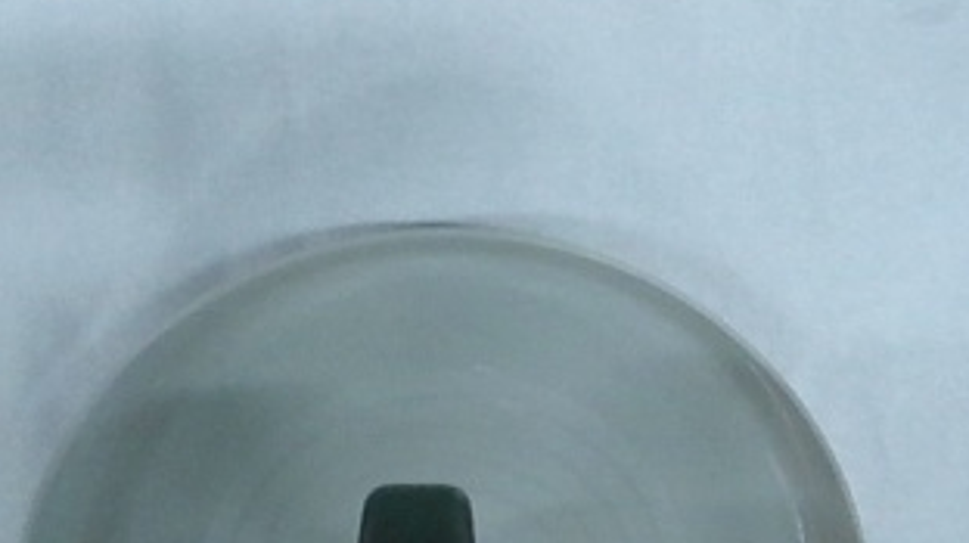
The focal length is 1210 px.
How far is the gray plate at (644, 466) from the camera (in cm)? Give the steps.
Real span: about 17.5 cm
Edges: (36, 509), (843, 483)
Apparent span = sqrt((843 - 36)^2 + (509 - 483)^2) = 807 px
Distance from the camera = focal length * real span / apparent span = 1210 * 17.5 / 807 = 26.2 cm
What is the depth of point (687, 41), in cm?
24.8
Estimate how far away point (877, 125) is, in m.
0.252
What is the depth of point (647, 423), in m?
0.257
